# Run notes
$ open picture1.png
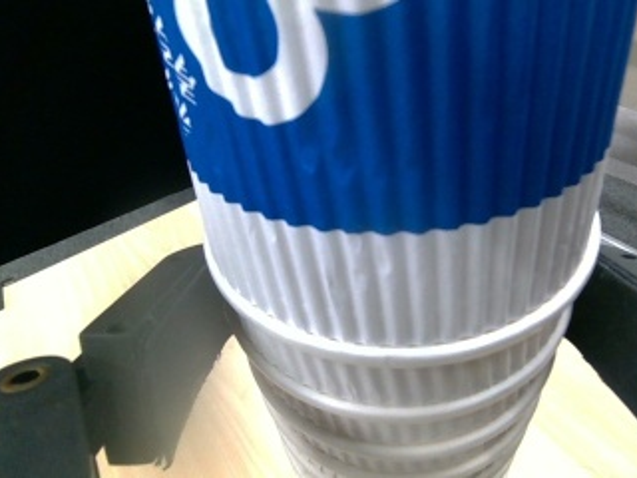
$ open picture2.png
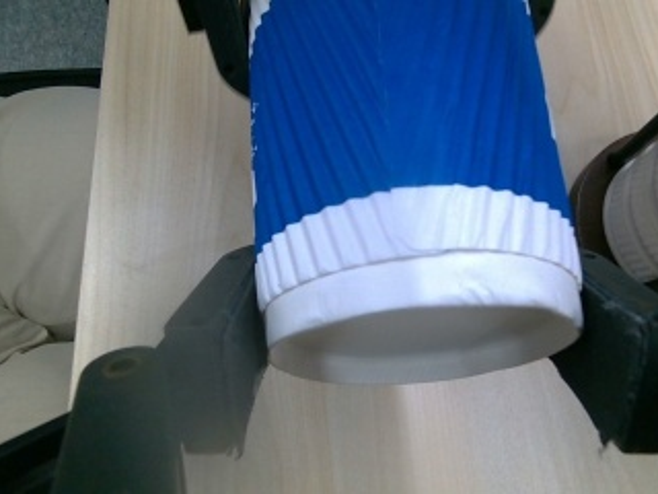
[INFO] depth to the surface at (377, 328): 2.7 inches.
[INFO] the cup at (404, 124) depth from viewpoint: 2.5 inches.
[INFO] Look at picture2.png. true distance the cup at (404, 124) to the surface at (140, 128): 7.9 inches.
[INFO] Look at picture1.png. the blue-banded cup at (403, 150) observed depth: 1.7 inches.
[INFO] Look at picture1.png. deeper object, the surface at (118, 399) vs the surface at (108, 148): The surface at (108, 148).
